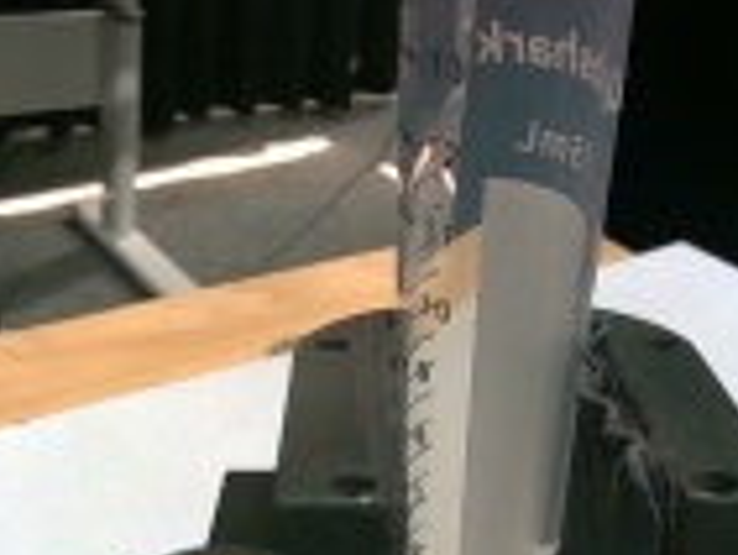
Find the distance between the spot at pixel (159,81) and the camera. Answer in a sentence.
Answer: Seen from the camera, the spot at pixel (159,81) lies at a depth of 238.7cm.
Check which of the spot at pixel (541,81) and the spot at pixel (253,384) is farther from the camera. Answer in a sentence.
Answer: Comparing the spot at pixel (253,384) and the spot at pixel (541,81), the more distant object is the spot at pixel (253,384).
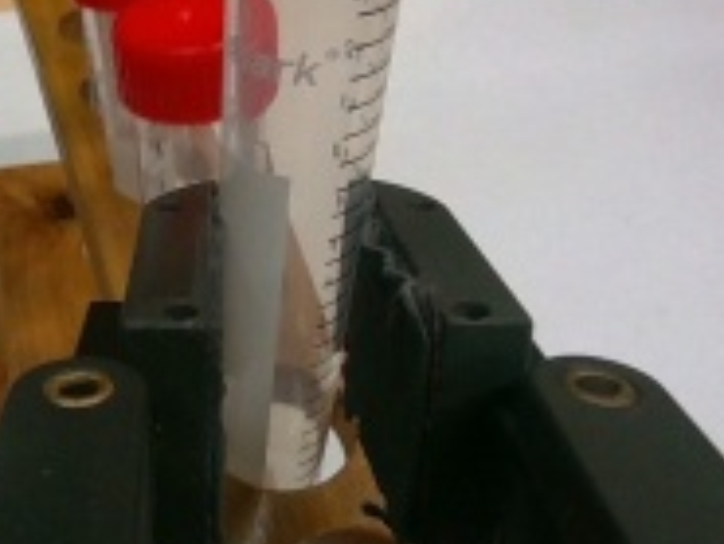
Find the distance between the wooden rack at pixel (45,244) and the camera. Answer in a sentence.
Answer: Seen from the camera, the wooden rack at pixel (45,244) lies at a depth of 23.8cm.
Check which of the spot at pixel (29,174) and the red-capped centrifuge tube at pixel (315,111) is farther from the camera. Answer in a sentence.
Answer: Comparing the red-capped centrifuge tube at pixel (315,111) and the spot at pixel (29,174), the more distant object is the spot at pixel (29,174).
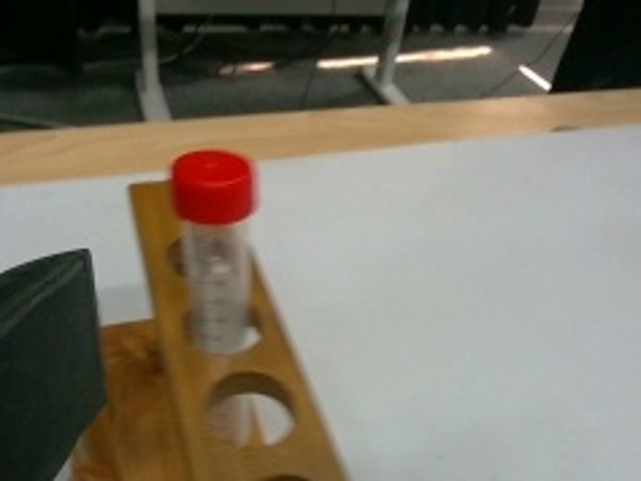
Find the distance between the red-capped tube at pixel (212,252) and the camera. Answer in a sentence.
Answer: Seen from the camera, the red-capped tube at pixel (212,252) lies at a depth of 14.8cm.
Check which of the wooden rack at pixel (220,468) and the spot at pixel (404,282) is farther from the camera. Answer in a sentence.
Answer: Comparing the spot at pixel (404,282) and the wooden rack at pixel (220,468), the more distant object is the spot at pixel (404,282).
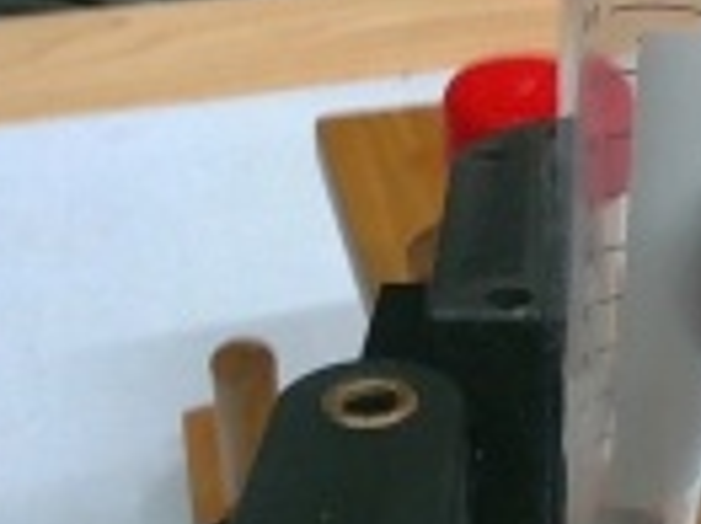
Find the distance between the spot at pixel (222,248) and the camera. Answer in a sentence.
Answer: Seen from the camera, the spot at pixel (222,248) lies at a depth of 31.6cm.
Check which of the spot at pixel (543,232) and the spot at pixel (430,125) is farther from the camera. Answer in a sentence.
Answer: Comparing the spot at pixel (430,125) and the spot at pixel (543,232), the more distant object is the spot at pixel (430,125).
